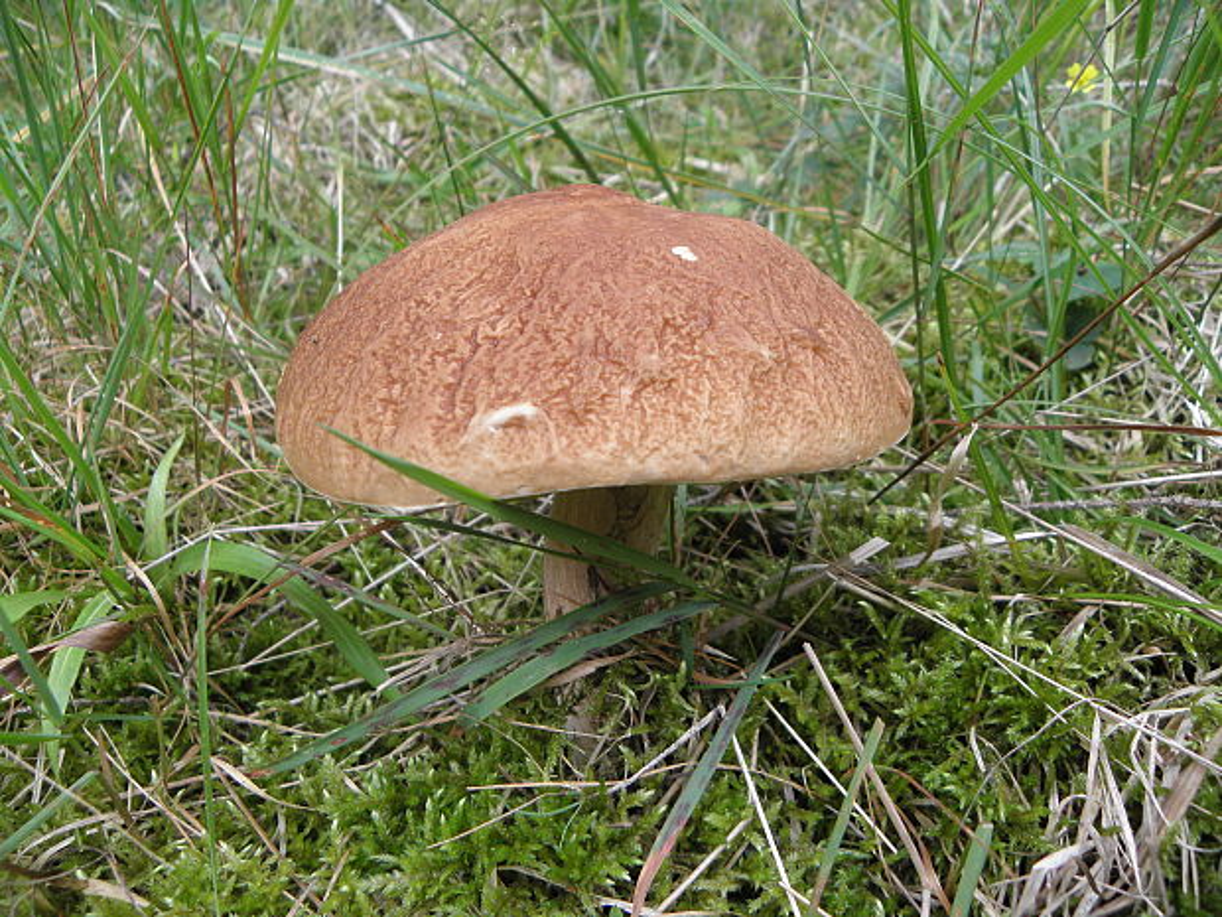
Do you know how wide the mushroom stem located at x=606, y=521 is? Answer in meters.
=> 0.024 m
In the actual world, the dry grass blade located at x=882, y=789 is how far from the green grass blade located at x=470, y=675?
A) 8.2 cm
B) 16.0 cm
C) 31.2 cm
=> A)
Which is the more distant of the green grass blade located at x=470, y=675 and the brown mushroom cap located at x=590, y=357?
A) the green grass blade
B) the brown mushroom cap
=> A)
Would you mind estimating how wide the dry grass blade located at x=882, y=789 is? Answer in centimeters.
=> 0.2 cm
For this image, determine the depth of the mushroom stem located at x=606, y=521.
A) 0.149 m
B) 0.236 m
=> B)
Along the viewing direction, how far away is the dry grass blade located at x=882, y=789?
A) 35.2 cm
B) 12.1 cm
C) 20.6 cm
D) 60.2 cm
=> C)
